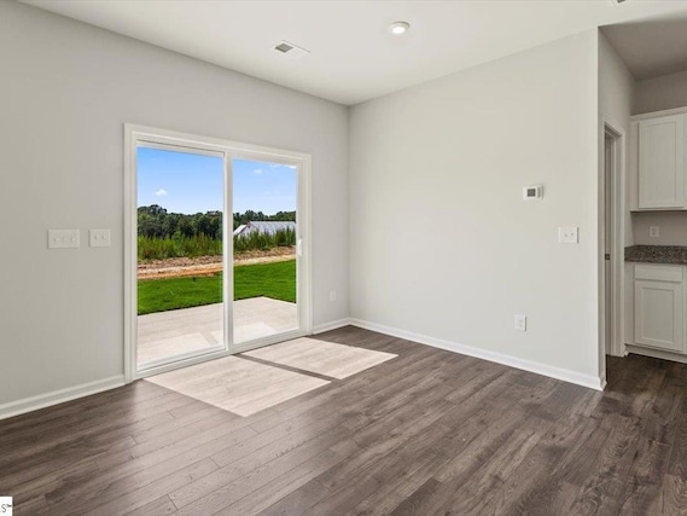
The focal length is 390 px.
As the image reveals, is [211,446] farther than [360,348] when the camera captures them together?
No

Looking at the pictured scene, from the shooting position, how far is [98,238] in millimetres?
3045

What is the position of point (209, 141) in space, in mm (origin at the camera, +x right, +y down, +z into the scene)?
(-1285, -1110, 3693)

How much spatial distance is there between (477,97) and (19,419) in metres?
4.58

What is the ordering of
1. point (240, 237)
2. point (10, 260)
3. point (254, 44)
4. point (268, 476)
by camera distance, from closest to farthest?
point (268, 476) < point (10, 260) < point (254, 44) < point (240, 237)

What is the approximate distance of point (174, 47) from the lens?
11.0 feet

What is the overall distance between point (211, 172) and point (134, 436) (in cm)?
242

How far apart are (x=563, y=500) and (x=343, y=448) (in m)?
1.13

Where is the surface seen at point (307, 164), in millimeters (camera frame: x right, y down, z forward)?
(-434, -1112, 4624)

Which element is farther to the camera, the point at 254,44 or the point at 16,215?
the point at 254,44

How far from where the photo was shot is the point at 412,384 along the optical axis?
322 cm

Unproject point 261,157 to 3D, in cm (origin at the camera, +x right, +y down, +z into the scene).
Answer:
(-89, -109, 420)

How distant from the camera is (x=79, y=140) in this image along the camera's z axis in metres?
2.94

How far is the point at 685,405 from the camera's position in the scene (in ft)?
9.25

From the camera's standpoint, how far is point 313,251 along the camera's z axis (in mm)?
4719

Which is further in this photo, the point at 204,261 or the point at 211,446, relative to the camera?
the point at 204,261

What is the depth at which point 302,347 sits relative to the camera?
4218mm

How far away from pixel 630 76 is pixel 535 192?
1.93 meters

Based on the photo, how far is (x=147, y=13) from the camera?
9.31 feet

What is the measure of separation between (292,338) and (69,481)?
8.81ft

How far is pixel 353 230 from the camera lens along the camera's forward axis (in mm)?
5135

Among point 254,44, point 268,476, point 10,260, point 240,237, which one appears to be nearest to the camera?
point 268,476

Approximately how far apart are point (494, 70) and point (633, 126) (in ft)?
5.34
